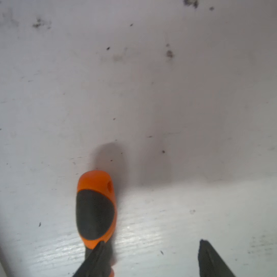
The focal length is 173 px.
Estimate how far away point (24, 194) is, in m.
0.123
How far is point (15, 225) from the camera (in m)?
0.125
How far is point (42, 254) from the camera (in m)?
0.130
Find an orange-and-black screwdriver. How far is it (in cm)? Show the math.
Position in the image: (95, 212)
Edge pixels: (76, 214), (116, 213)
Apparent size = √((116 - 76)² + (214 - 213)²) = 40 px
Real size ≈ 2.4 cm
Depth = focal length × real size / apparent size = 173 × 2.4 / 40 = 10.4 cm
